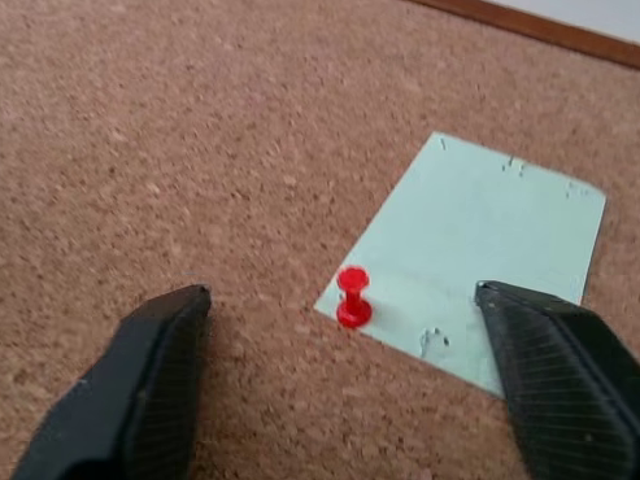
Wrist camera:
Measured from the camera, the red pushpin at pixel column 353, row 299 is 10 cm away.
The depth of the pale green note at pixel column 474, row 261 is 12 cm.
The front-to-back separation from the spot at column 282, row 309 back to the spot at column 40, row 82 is 5 cm.
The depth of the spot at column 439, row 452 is 9 cm.
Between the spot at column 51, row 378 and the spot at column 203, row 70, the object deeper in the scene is the spot at column 203, row 70.
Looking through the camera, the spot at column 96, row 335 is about 10 cm away.
